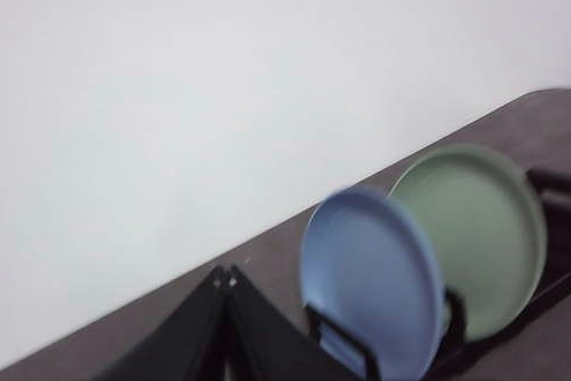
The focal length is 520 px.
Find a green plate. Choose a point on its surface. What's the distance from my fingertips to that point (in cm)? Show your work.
Where the fingertips would meet: pixel (224, 283), depth: about 13.3 cm
Green plate: pixel (476, 205), depth: about 51.9 cm
Ahead = object depth - fingertip depth = 51.9 - 13.3 = 38.6 cm
Right of the fingertips: about 24.8 cm
Down from the fingertips: about 0.0 cm
Straight-line distance = sqrt(ahead^2 + right^2 + down^2) = sqrt(38.6^2 + 24.8^2 + 0.0^2) = 45.9 cm
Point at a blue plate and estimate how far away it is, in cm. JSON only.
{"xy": [371, 275], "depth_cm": 50.2}
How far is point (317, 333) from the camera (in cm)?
52.4
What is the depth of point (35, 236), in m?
0.72
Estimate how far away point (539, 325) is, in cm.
53.1
